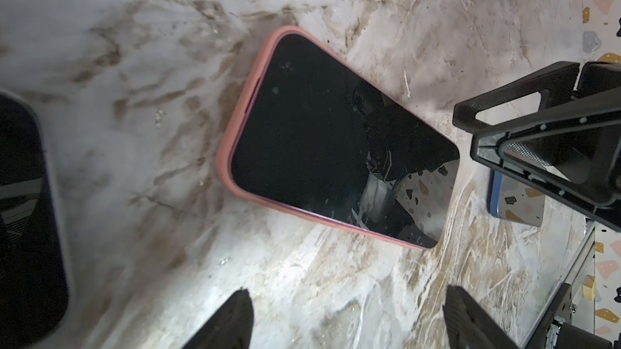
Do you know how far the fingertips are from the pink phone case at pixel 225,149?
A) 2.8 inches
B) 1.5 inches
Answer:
A
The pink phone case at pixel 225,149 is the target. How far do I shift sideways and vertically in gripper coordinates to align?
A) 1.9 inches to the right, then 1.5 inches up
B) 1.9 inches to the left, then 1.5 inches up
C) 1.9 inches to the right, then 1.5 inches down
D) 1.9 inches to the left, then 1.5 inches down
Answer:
B
